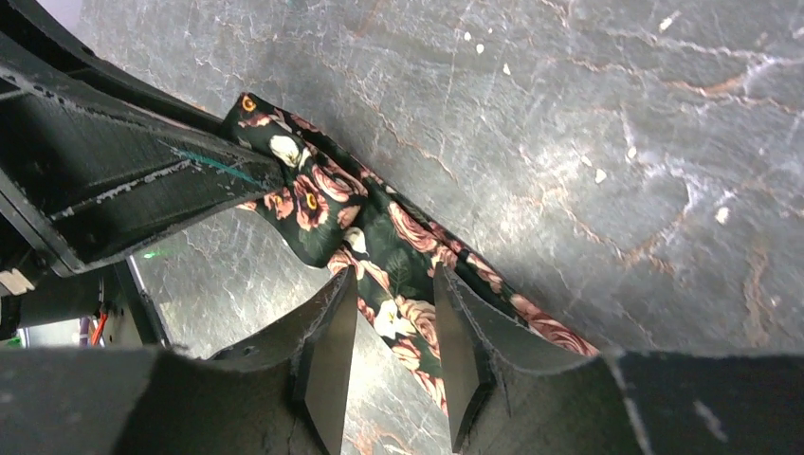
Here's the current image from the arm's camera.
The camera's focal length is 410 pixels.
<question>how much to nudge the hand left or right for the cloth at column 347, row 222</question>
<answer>1.9 centimetres to the left</answer>
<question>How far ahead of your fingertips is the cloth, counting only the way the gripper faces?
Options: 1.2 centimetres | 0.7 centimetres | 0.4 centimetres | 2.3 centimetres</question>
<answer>2.3 centimetres</answer>
